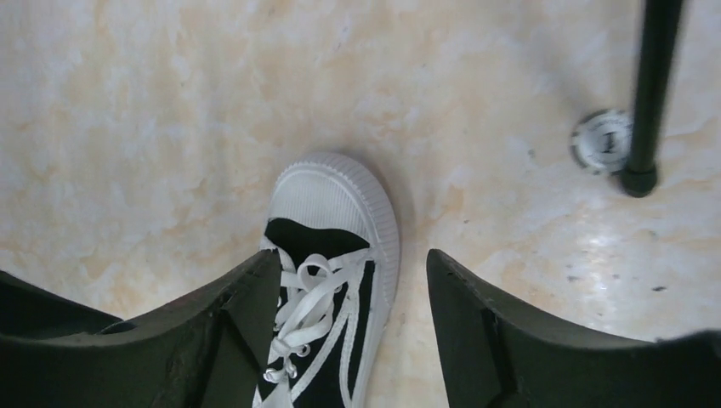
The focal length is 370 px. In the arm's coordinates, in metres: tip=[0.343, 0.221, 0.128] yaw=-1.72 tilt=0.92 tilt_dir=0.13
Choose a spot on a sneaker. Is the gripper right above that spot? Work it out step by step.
Sneaker: at (332, 229)
Where the gripper would land: (410, 236)
Gap right in the image ≈ -0.043 m
Gap up in the image ≈ 0.006 m
Image right, in the arm's axes = (cos(yaw), sin(yaw)) = (cos(-1.72), sin(-1.72)) = (-0.149, -0.989)
Image up, in the arm's axes = (-sin(yaw), cos(yaw)) = (0.989, -0.149)
Move = gap right * image right + gap up * image up = -0.043 * (-0.149, -0.989) + 0.006 * (0.989, -0.149) = (0.012, 0.042) m
New position = tip + move = (0.343, 0.221) + (0.012, 0.042) = (0.355, 0.263) m
Length of the move = sqrt(0.012^2 + 0.042^2) = 0.044 m
Lined up (within 0.02 m)? 0.044 >= 0.02, so no
